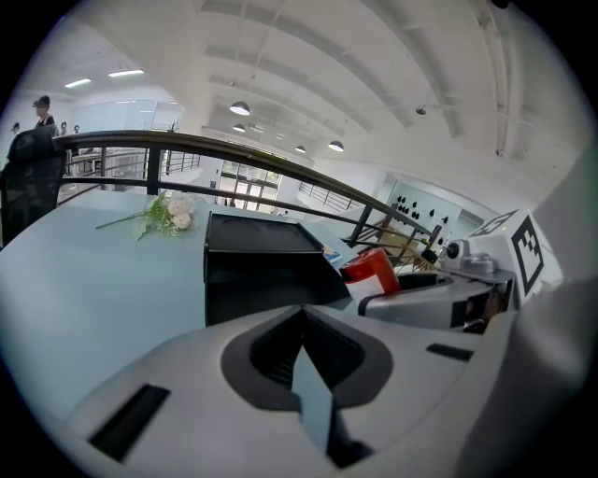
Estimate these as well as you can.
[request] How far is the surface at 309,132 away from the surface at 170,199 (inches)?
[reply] 263.0 in or so.
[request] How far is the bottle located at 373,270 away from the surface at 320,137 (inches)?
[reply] 268.1 in or so.
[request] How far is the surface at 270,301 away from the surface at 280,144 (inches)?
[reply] 267.4 in or so.
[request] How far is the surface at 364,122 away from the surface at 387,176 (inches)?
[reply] 86.6 in or so.
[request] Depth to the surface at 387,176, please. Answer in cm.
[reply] Estimated at 475.0 cm.
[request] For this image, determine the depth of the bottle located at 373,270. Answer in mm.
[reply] Roughly 110 mm from the viewpoint.
